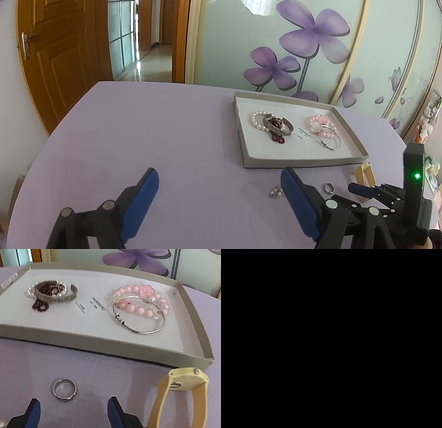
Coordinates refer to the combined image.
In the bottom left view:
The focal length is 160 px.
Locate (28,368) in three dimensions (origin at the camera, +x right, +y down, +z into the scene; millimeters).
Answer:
(-81, 29, 146)

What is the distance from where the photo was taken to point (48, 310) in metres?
0.213

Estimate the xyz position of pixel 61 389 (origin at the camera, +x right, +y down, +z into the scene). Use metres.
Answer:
(-0.043, 0.046, 0.136)

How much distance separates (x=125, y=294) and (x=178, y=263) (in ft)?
1.684

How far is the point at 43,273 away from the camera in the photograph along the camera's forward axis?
0.289 meters

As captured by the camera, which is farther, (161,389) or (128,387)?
(128,387)

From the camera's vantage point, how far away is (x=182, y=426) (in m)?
0.127

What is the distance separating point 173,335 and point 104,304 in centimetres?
10.6

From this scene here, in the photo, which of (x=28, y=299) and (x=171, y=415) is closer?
(x=171, y=415)

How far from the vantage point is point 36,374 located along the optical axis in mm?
143

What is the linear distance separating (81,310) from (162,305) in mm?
124

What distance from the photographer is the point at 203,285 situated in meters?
0.646

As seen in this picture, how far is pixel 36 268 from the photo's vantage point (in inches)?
11.36

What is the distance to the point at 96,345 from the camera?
157mm

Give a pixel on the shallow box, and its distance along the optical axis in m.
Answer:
(48, 336), 0.157 m

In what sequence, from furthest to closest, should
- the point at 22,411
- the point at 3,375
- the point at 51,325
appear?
the point at 51,325
the point at 3,375
the point at 22,411

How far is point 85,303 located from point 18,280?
5.64 inches

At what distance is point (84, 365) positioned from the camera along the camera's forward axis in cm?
15.8
